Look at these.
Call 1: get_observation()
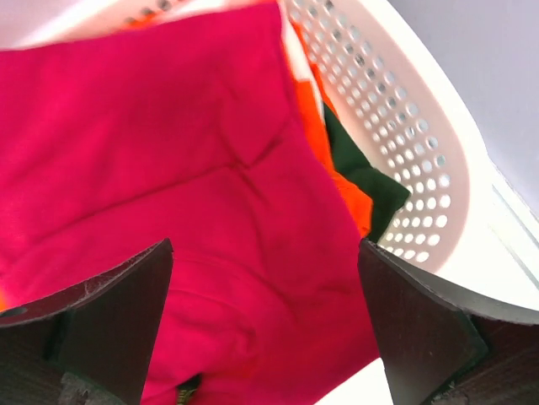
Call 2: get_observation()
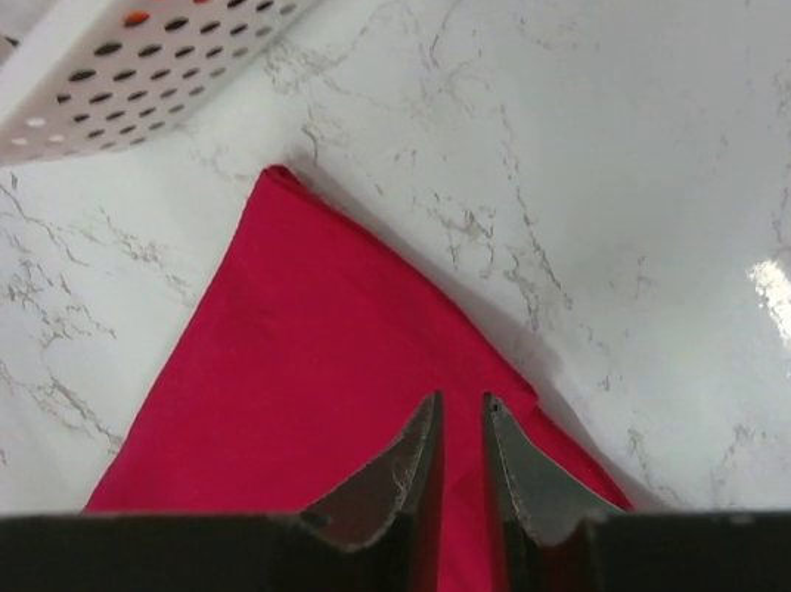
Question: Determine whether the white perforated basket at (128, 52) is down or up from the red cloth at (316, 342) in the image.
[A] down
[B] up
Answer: [B] up

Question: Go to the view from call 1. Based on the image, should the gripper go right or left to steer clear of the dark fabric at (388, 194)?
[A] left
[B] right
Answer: [A] left

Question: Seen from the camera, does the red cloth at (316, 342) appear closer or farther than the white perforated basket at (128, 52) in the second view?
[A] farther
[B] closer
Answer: [A] farther

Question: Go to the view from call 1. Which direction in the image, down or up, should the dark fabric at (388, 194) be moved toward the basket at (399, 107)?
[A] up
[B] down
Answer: [A] up

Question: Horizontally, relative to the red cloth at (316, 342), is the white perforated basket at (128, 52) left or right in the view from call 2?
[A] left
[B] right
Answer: [A] left

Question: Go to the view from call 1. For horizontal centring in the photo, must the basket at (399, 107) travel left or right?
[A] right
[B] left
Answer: [B] left

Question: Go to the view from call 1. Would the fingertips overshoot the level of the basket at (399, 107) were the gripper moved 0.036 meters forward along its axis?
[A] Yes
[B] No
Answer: [B] No

